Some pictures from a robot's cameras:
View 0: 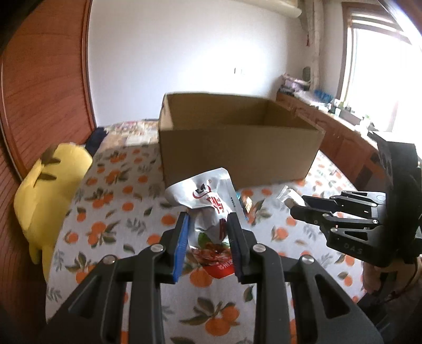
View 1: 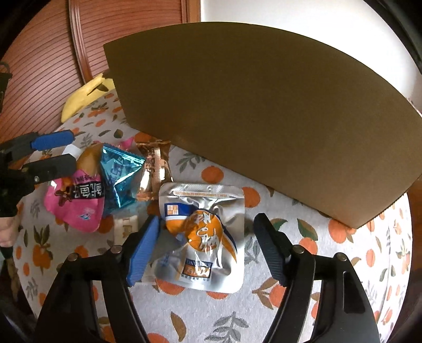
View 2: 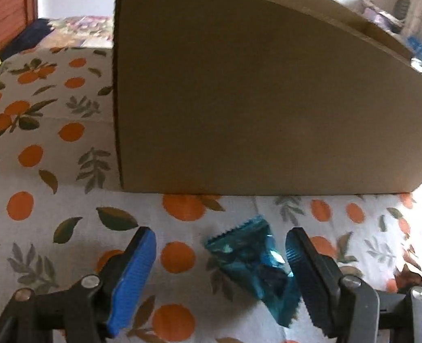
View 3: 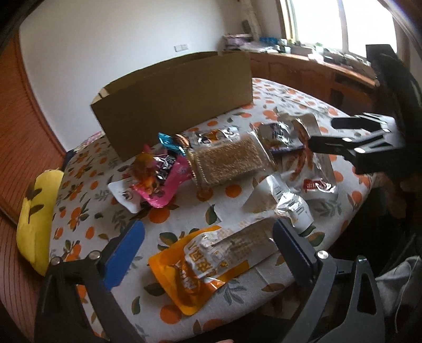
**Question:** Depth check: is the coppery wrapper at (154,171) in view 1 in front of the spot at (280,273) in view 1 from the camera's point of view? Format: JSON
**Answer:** {"answer": false}

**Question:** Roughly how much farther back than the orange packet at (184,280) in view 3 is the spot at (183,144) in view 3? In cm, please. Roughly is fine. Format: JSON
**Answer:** {"answer_cm": 12}

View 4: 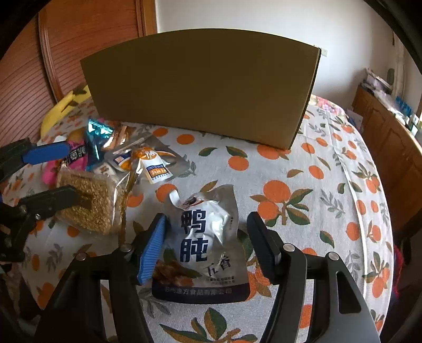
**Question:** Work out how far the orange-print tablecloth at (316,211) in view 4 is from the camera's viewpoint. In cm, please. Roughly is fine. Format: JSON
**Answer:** {"answer_cm": 12}

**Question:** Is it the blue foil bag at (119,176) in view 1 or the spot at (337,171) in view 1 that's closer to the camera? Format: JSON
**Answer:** {"answer": "spot at (337,171) in view 1"}

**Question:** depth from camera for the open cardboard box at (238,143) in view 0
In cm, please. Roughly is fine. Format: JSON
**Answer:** {"answer_cm": 23}

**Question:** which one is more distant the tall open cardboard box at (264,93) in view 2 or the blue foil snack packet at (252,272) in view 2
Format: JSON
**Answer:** {"answer": "blue foil snack packet"}

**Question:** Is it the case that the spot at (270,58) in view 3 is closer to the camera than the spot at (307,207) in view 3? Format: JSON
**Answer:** {"answer": false}

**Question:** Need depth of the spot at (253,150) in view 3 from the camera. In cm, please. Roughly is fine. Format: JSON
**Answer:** {"answer_cm": 20}

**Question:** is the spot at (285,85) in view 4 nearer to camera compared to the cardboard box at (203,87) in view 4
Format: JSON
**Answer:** {"answer": true}

